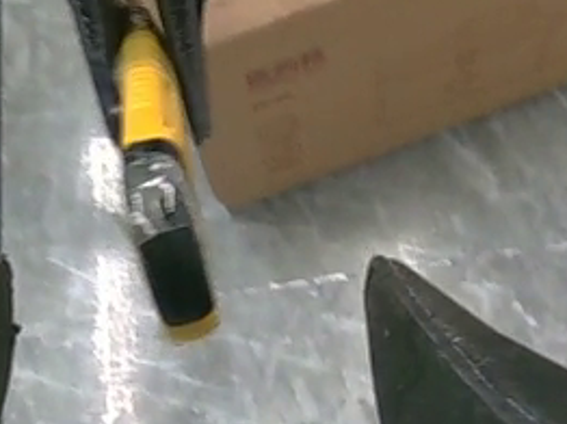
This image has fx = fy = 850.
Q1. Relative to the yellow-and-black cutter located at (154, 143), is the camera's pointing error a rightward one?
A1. yes

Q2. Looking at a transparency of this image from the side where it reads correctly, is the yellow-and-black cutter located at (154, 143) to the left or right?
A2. left

